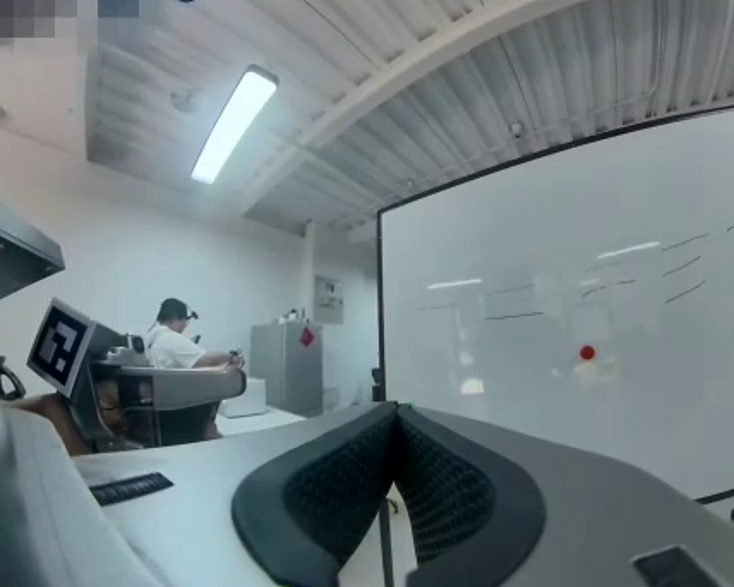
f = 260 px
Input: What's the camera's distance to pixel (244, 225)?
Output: It's roughly 10.7 ft from the lens.
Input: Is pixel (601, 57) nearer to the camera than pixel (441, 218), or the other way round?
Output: Pixel (441, 218) is the nearer one.
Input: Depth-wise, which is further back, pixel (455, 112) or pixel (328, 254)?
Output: My answer is pixel (328, 254).
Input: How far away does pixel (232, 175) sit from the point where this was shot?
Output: About 8.9 ft from the camera.
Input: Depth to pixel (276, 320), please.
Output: Somewhere near 10.3 ft.
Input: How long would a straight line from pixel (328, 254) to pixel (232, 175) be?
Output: Close to 5.6 ft.
